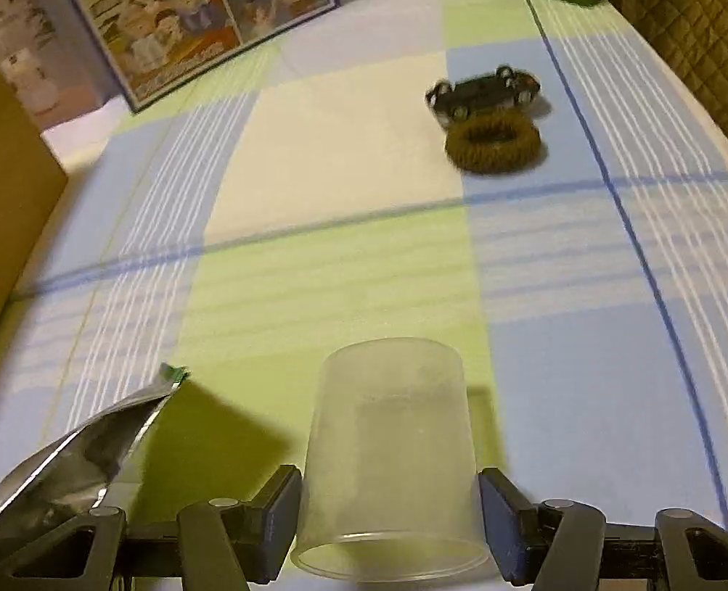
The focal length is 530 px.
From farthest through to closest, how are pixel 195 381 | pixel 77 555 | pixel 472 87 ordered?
pixel 472 87 → pixel 195 381 → pixel 77 555

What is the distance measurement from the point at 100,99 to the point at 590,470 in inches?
21.41

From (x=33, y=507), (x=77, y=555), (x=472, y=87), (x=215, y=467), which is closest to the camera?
(x=77, y=555)

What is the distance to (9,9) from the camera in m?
0.385

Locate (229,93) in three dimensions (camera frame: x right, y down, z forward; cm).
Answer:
(-11.1, -16.9, 42.0)

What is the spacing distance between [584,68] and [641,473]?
279mm

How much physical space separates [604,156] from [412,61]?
175mm

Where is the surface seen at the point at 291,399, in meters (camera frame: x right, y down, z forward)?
(-0.030, 0.043, 0.222)

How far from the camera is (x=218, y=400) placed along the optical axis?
0.759 ft

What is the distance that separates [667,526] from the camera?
74 millimetres

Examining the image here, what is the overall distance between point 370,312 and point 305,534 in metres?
0.131

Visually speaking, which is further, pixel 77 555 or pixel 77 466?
pixel 77 466

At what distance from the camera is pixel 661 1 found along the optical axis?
0.491m

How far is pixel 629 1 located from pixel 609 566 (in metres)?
0.631

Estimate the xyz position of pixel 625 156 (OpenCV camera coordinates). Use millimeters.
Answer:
(141, -79, 266)

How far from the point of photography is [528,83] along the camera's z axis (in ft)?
0.963

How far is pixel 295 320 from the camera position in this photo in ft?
0.817

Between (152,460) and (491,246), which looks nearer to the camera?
(152,460)

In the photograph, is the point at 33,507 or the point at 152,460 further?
the point at 152,460

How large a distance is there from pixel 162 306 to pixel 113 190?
0.496 feet

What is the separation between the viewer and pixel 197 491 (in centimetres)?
20.4

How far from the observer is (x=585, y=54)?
34.0cm

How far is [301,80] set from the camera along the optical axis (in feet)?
1.310
